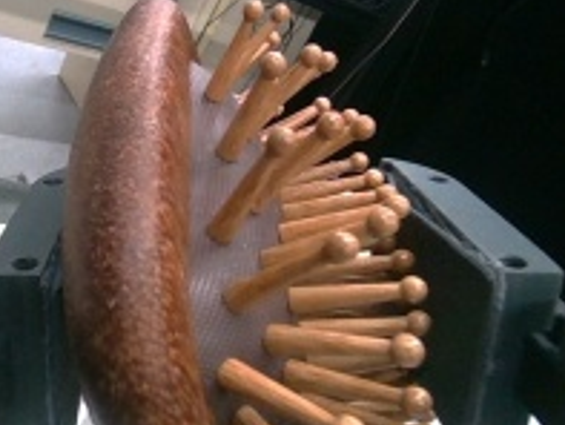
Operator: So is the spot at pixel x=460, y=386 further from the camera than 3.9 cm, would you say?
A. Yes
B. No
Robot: A.
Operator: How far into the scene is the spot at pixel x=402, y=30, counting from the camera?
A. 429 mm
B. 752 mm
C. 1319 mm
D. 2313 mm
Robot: C.
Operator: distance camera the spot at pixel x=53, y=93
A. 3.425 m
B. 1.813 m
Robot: B.
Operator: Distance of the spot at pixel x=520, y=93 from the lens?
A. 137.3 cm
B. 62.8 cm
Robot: A.
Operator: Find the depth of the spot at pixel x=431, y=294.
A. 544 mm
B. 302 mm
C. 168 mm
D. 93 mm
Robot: D.
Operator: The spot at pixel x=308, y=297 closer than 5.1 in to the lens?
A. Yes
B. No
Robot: A.
